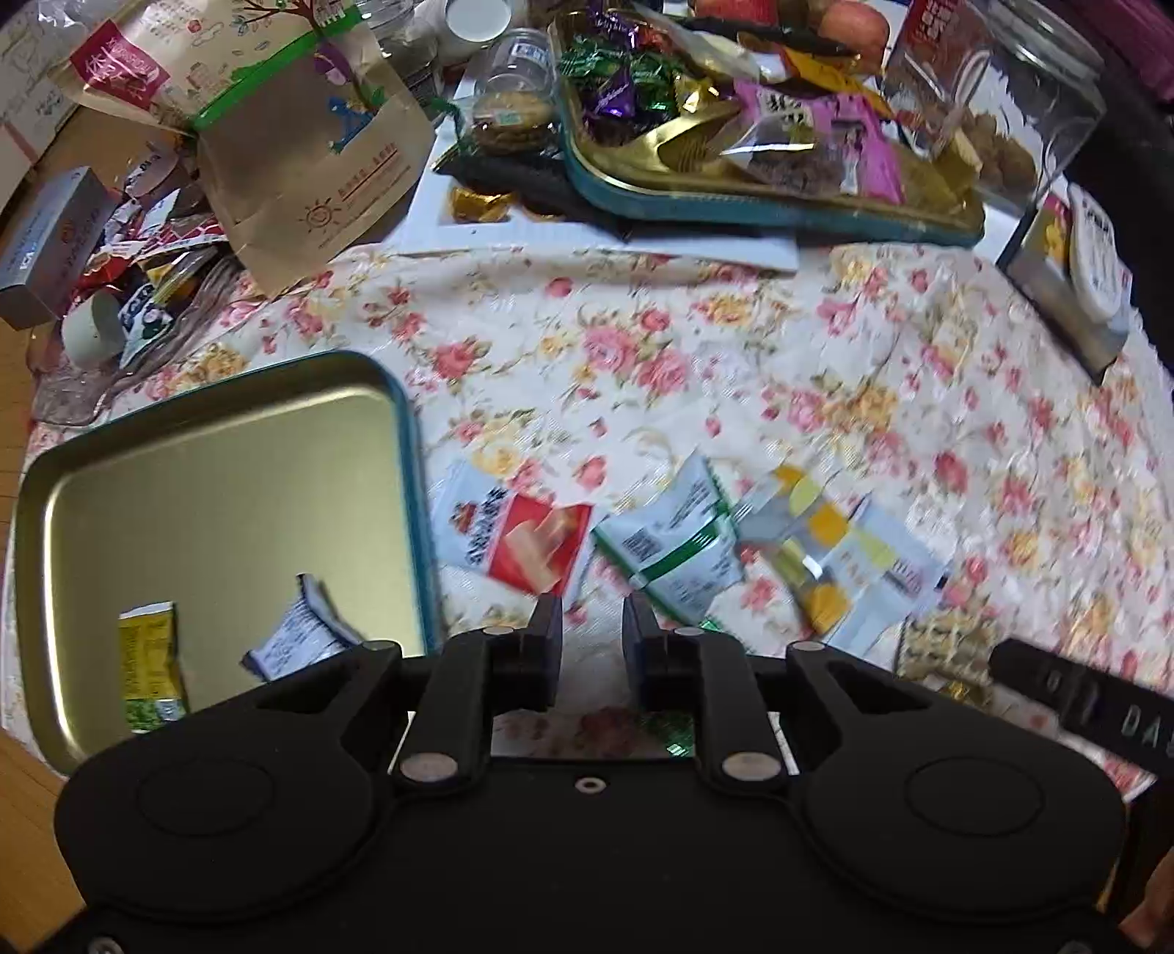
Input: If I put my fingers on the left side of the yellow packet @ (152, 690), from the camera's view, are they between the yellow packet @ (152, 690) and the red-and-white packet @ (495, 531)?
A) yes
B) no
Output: B) no
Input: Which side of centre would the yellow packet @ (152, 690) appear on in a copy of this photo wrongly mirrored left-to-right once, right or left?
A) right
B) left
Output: A) right
